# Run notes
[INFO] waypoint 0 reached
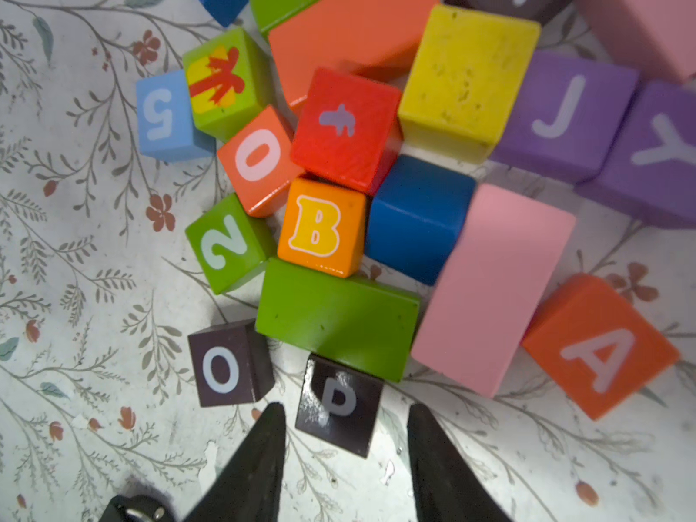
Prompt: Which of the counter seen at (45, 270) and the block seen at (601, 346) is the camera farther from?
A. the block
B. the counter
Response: B. the counter

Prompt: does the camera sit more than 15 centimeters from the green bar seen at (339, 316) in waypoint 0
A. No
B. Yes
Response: A. No

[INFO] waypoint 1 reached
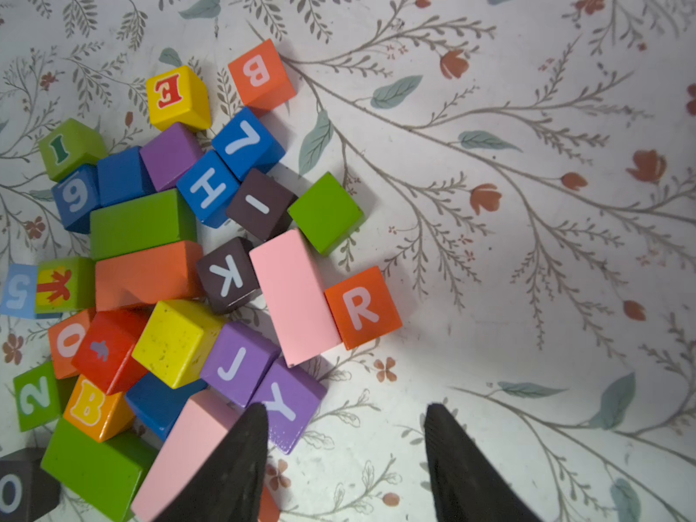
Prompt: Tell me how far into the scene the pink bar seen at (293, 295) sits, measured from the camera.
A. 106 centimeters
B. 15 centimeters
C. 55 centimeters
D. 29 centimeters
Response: B. 15 centimeters

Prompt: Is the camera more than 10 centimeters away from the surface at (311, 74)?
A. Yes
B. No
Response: A. Yes

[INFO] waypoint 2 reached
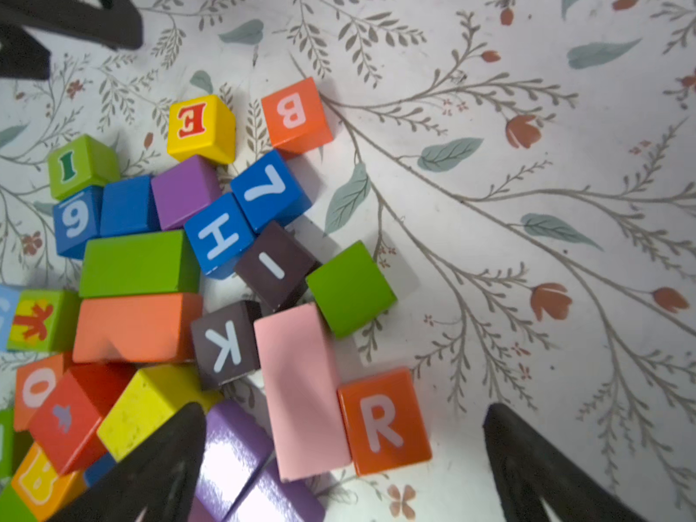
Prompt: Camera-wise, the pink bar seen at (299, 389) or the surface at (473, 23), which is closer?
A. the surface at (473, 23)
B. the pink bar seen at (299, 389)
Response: B. the pink bar seen at (299, 389)

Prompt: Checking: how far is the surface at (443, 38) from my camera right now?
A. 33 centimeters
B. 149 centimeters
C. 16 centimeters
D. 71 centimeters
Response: C. 16 centimeters

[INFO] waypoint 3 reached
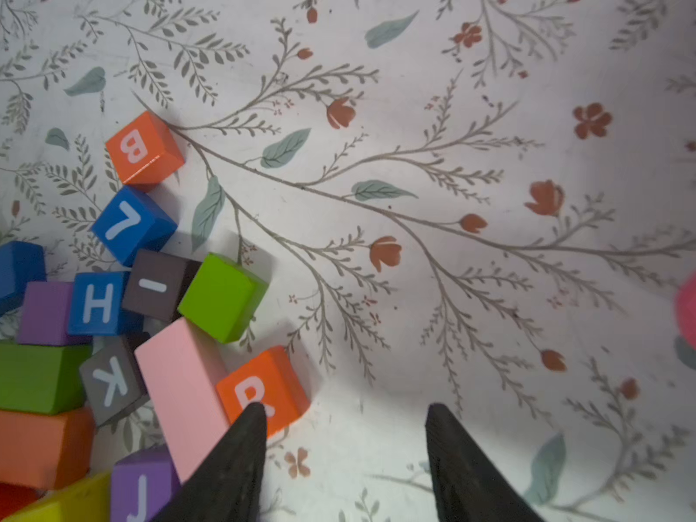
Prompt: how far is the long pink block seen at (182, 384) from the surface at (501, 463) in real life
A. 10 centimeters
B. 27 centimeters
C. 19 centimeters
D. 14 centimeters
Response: D. 14 centimeters

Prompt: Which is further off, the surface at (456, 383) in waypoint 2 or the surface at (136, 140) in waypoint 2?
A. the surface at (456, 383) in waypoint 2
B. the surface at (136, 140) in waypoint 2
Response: B. the surface at (136, 140) in waypoint 2

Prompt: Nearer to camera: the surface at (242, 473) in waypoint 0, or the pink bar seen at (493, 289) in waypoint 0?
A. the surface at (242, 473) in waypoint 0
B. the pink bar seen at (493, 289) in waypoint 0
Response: A. the surface at (242, 473) in waypoint 0

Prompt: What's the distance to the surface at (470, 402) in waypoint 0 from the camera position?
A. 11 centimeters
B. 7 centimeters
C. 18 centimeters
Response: A. 11 centimeters

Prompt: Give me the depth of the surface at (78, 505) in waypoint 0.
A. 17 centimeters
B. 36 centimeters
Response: A. 17 centimeters

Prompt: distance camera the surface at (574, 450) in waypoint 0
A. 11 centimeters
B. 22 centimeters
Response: A. 11 centimeters

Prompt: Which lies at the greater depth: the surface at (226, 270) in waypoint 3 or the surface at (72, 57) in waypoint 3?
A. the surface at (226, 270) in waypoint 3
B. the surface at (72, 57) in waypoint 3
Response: B. the surface at (72, 57) in waypoint 3

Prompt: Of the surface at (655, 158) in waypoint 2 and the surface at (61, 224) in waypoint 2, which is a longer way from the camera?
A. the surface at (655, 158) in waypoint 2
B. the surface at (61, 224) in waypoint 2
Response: B. the surface at (61, 224) in waypoint 2

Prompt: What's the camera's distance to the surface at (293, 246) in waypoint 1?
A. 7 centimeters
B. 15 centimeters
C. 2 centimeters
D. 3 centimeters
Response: B. 15 centimeters

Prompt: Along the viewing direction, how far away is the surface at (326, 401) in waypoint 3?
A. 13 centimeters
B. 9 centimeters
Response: A. 13 centimeters

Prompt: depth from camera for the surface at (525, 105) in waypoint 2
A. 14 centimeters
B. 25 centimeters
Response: A. 14 centimeters

